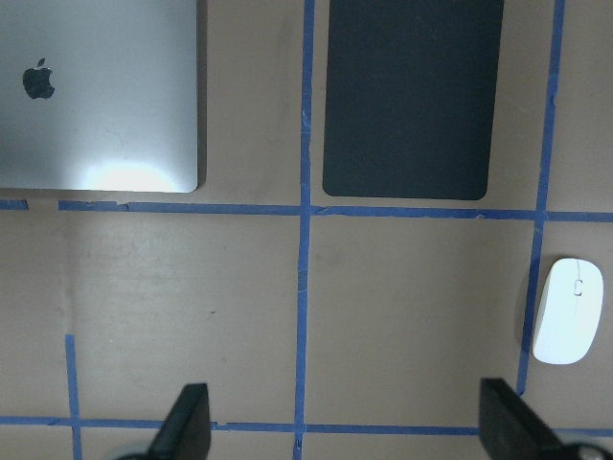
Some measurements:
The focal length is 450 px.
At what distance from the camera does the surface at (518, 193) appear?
Approximately 448 millimetres.
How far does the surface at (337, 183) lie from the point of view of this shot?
Approximately 445 millimetres.
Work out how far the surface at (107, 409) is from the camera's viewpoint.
Approximately 486 millimetres.
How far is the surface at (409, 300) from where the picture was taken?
Approximately 466 millimetres.
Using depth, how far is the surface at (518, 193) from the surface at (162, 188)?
Approximately 356 millimetres.
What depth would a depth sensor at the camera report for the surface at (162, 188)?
Approximately 440 millimetres.
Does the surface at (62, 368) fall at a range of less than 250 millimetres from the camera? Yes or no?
No.
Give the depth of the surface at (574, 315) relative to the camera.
Approximately 450 millimetres.
